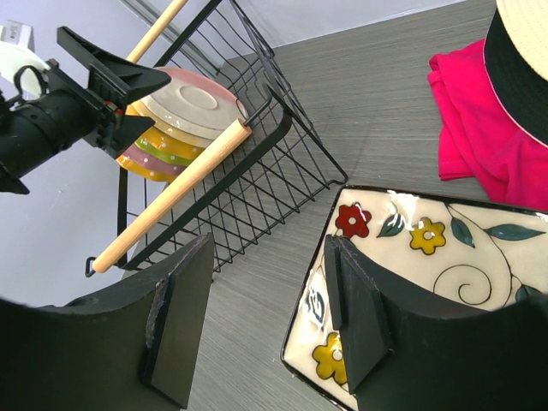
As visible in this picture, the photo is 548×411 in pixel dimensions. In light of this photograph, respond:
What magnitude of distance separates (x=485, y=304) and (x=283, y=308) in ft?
0.78

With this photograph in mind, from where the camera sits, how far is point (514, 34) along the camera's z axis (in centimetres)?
32.6

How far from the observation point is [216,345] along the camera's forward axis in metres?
0.48

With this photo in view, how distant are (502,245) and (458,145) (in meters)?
0.13

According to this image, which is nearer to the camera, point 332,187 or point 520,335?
point 520,335

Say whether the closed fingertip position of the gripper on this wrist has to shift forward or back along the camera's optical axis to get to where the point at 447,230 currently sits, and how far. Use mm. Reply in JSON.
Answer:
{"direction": "forward", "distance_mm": 151}

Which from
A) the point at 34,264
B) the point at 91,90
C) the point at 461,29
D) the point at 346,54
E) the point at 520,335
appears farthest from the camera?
the point at 34,264

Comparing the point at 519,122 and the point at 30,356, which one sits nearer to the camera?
the point at 30,356

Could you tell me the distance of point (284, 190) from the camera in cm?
51.4

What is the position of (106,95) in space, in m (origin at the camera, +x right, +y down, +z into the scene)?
(-0.189, -0.123, 0.373)

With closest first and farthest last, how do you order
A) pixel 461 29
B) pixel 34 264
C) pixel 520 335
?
pixel 520 335, pixel 461 29, pixel 34 264

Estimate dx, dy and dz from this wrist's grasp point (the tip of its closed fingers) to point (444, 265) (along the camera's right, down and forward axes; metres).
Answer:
(0.153, 0.035, 0.146)

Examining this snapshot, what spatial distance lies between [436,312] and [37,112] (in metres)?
0.40

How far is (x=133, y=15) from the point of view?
723 millimetres

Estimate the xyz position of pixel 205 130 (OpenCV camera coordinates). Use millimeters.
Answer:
(-113, -120, 541)

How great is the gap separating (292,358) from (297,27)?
1.846 ft

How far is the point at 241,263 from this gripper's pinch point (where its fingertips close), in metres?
0.38

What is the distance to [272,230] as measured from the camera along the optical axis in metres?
0.50

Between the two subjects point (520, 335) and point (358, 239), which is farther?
point (358, 239)

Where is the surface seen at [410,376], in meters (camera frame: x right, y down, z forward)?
(0.026, 0.033, 0.064)

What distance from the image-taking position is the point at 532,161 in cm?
29.3

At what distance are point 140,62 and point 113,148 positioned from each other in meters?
0.41

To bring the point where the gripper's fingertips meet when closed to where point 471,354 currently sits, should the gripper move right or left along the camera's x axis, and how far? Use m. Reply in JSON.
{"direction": "right", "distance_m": 0.031}

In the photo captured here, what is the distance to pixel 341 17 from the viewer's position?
1.821 ft

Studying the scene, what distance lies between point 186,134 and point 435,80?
36.4cm

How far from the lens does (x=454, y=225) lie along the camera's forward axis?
0.976ft

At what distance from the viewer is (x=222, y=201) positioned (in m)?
0.60
